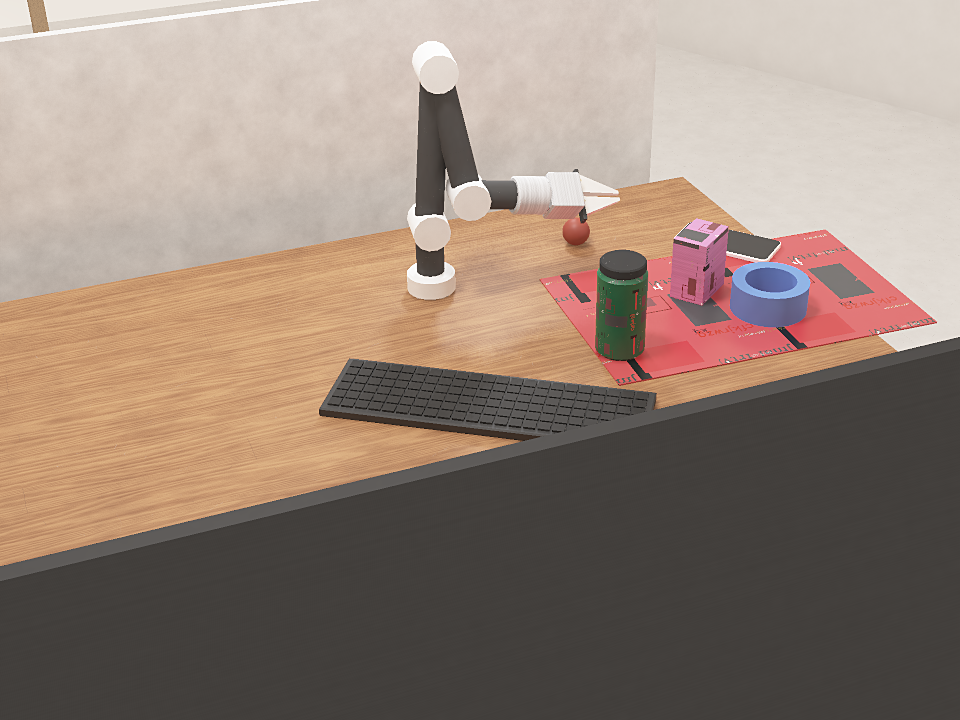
sensor-to-keyboard @ <474, 401> distance (metres) = 1.80
distance camera to the jar @ <621, 305> (metres) = 1.85
range pixel <501, 384> to the jar @ <621, 305> (metres) = 0.20
distance camera to the ball @ <575, 231> (metres) = 2.19
farther one between pixel <696, 235> and pixel <333, 174> = pixel <333, 174>
the box @ <698, 261> camera depth (metres) = 2.00
measured depth of pixel <402, 587> (metres) = 1.31
